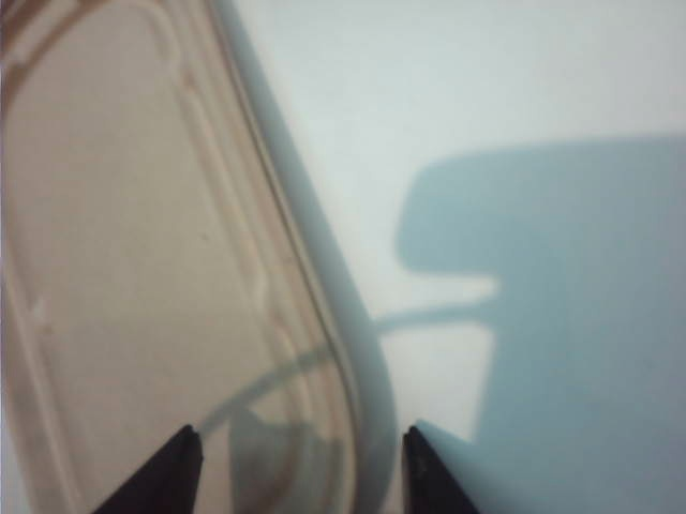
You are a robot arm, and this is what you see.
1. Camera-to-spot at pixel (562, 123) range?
about 9.6 cm
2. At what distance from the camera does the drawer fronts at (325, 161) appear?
can't see any drawer fronts
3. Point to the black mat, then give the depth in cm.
not in this picture
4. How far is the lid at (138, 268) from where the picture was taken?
about 15.0 cm
